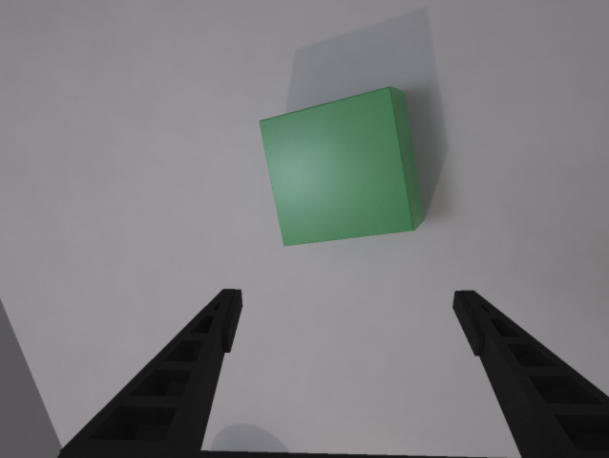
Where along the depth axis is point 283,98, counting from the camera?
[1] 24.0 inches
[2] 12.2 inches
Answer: [2] 12.2 inches
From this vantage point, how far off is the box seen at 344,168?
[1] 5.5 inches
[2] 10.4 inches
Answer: [2] 10.4 inches
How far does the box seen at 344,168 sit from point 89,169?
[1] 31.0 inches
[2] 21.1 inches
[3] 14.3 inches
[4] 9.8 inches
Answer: [4] 9.8 inches
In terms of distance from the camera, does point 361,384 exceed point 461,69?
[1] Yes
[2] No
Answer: [1] Yes
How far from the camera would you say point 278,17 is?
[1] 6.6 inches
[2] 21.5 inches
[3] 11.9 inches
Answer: [3] 11.9 inches
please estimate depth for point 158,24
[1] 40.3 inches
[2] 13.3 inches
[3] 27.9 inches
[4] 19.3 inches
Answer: [2] 13.3 inches
